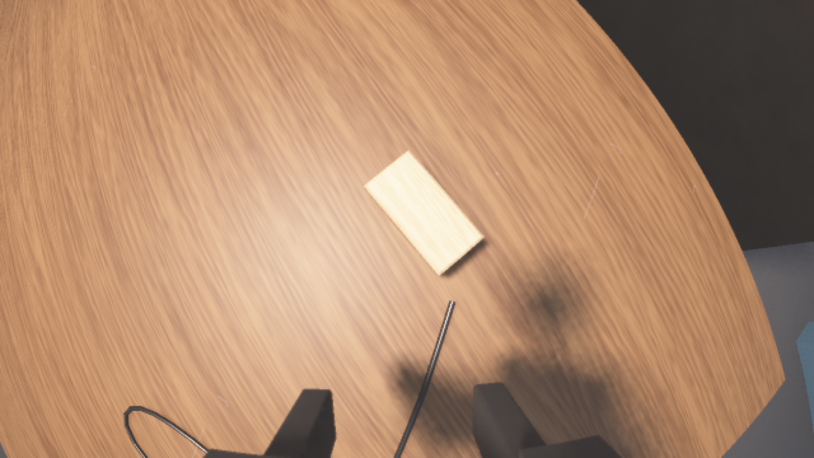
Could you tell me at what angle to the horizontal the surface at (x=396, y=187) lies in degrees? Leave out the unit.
0

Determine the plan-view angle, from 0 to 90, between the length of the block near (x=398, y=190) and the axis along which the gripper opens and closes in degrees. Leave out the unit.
52

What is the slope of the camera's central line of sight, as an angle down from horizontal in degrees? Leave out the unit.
83

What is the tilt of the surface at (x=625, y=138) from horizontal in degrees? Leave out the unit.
0

